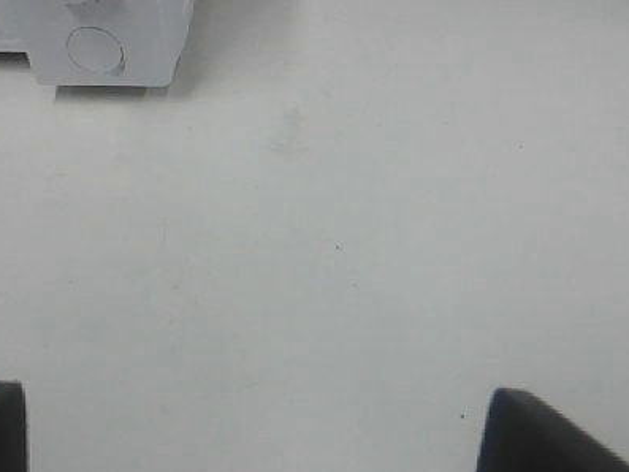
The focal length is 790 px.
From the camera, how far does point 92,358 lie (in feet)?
1.298

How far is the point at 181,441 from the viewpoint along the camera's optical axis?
366 mm

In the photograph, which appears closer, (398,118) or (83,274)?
(83,274)

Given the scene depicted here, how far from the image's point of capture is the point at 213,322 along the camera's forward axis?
0.409 metres

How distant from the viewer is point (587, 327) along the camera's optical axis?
0.407m

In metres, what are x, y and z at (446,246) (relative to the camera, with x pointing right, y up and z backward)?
(0.072, -0.006, -0.441)

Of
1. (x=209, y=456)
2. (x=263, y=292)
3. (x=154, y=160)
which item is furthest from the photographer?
(x=154, y=160)

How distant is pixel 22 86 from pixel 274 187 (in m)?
0.204

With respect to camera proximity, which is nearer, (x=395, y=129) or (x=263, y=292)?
(x=263, y=292)

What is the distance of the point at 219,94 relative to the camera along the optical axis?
1.736ft

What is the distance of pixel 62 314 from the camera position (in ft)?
1.357

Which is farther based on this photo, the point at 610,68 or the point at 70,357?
the point at 610,68

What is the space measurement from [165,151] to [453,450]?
25.3cm

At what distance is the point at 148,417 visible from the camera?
37.4cm

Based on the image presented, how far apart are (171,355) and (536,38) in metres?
0.341

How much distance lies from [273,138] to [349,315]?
0.143 metres

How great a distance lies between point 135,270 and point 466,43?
11.17 inches

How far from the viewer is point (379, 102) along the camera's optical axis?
1.707 feet

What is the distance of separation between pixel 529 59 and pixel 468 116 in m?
0.074

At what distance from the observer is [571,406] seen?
378mm

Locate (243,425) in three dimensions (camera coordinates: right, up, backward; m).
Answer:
(-0.034, -0.089, -0.371)

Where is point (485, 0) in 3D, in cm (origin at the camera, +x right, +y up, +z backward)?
(12.4, 17.2, -59.1)

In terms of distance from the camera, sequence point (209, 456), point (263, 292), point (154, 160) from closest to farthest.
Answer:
point (209, 456) → point (263, 292) → point (154, 160)
